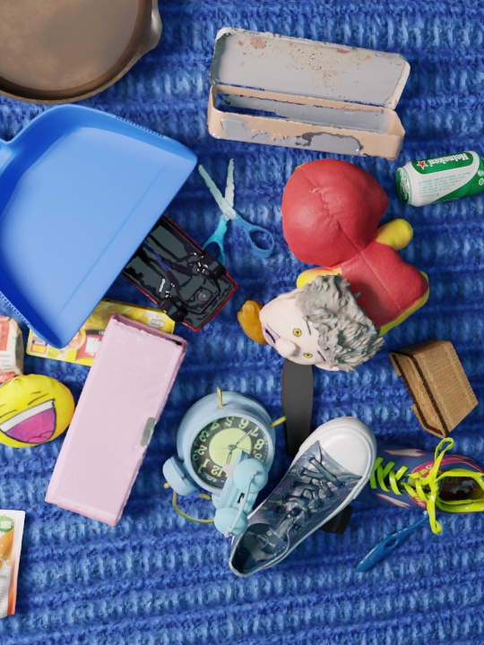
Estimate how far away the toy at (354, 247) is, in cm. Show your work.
Opposite edges: (304, 163), (383, 335)
Physical span parallel to the image plane ≈ 21.4 cm
Span in pixels = √((383 − 304)² + (335 − 163)²) = 189 px
Focal length ≈ 820 px
Depth = focal length × physical span / span in pixels = 820 × 21.4 / 189 = 92.8 cm
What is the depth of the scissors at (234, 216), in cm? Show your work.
Opposite edges: (198, 165), (269, 256)
Physical span parallel to the image plane ≈ 13.2 cm
Span in pixels = √((269 − 198)² + (256 − 165)²) = 115 px
Depth = focal length × physical span / span in pixels = 820 × 13.2 / 115 = 94.1 cm
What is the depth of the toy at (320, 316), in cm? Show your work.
Opposite edges: (241, 324), (375, 325)
Physical span parallel to the image plane ≈ 14.8 cm
Span in pixels = √((375 − 241)² + (325 − 324)²) = 134 px
Depth = focal length × physical span / span in pixels = 820 × 14.8 / 134 = 90.6 cm
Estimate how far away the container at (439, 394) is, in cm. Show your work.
Opposite edges: (408, 345), (449, 434)
Physical span parallel to the image plane ≈ 11.8 cm
Span in pixels = √((449 − 408)² + (434 − 345)²) = 98 px
Depth = focal length × physical span / span in pixels = 820 × 11.8 / 98 = 98.7 cm
